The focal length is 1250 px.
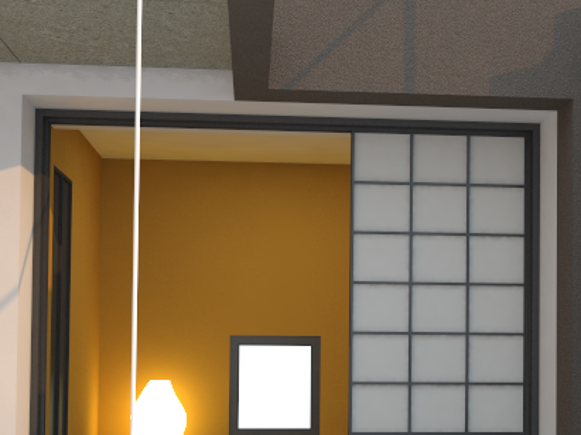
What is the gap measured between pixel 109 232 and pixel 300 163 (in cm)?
146

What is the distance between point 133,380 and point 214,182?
702 cm

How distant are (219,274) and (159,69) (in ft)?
10.7

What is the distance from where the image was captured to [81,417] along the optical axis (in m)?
8.11

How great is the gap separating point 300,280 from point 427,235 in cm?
275

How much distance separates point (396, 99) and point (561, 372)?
4.98 ft

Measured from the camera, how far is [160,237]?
9.13m

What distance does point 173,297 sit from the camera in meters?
9.09

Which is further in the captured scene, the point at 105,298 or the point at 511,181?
the point at 105,298

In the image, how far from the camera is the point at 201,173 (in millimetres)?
9183

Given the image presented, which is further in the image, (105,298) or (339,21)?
(105,298)

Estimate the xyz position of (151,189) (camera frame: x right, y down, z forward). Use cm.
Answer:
(-99, -19, 916)

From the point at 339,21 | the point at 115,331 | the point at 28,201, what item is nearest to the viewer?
the point at 339,21

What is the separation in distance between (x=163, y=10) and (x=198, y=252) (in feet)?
14.0

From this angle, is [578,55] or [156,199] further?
[156,199]

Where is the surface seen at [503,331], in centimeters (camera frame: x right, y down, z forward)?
(112, 59, 644)

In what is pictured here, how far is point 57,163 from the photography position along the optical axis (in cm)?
707

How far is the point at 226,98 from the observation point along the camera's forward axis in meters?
6.04

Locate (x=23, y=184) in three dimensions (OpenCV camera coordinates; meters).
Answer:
(-1.25, -0.15, 6.05)

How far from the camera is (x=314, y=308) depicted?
9115 millimetres

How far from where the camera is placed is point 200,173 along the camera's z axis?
9183 millimetres

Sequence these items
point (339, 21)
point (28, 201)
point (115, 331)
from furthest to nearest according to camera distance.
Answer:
point (115, 331), point (28, 201), point (339, 21)

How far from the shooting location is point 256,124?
21.2 ft
